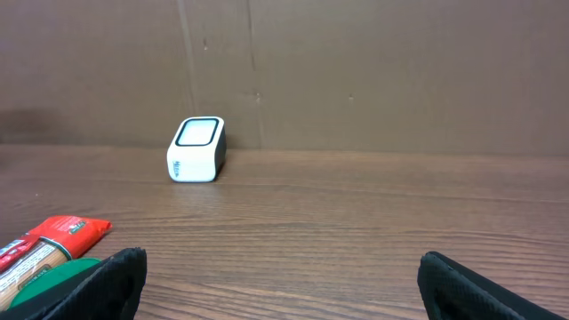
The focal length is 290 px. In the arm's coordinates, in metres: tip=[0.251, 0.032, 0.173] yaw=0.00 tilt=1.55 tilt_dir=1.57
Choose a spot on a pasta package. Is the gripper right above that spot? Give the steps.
Pasta package: pixel (56, 243)
Spot straight below the gripper: below the picture
Gap right in the picture ~ -0.279 m
Gap up in the picture ~ 0.193 m
Picture right, in the arm's axes = (cos(yaw), sin(yaw)) = (cos(0.00), sin(0.00)) = (1.000, 0.000)
Picture up, in the arm's axes = (-sin(yaw), cos(yaw)) = (0.000, 1.000)
Move = gap right * picture right + gap up * picture up = -0.279 * (1.000, 0.000) + 0.193 * (0.000, 1.000) = (-0.279, 0.193) m
New position = tip + move = (0.251, 0.032) + (-0.279, 0.193) = (-0.028, 0.225) m
Distance to move = sqrt((-0.279)**2 + 0.193**2) = 0.339 m
Lined up (within 0.02 m)? 0.339 >= 0.02, so no
